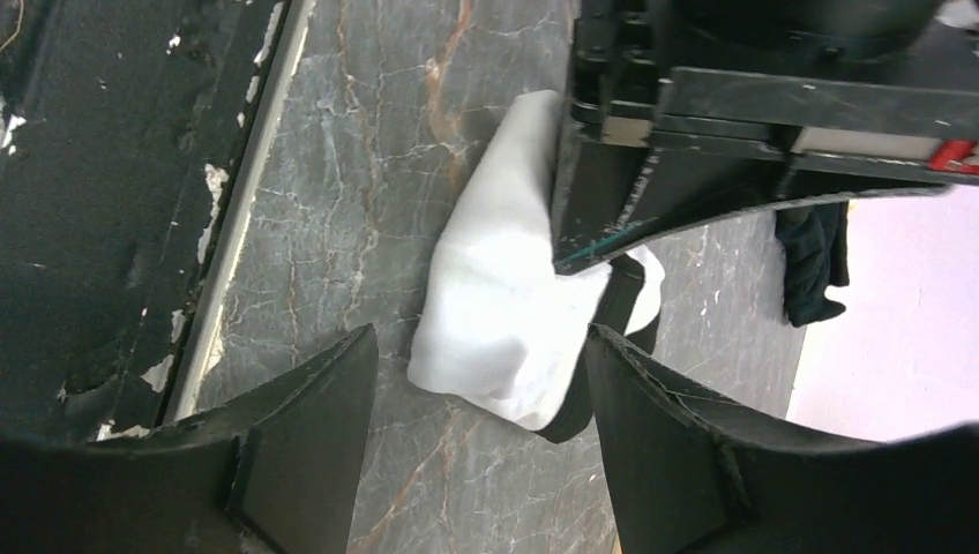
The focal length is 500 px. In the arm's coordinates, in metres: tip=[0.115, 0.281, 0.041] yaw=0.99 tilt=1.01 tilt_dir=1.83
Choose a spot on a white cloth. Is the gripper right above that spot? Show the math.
White cloth: pixel (508, 314)
Where the gripper would land: (430, 319)
Error right in the picture ~ 0.026 m
Error up in the picture ~ -0.001 m
Picture right, in the arm's axes = (cos(yaw), sin(yaw)) = (cos(0.99), sin(0.99)) = (0.549, 0.836)
Picture up, in the arm's axes = (-sin(yaw), cos(yaw)) = (-0.836, 0.549)
Move = error right * picture right + error up * picture up = 0.026 * (0.549, 0.836) + (-0.001) * (-0.836, 0.549) = (0.015, 0.021) m
Target = tip + move = (0.115, 0.281) + (0.015, 0.021) = (0.130, 0.302) m
Distance to move = sqrt(0.015**2 + 0.021**2) = 0.026 m
Lined up (within 0.02 m)? 0.026 >= 0.02, so no
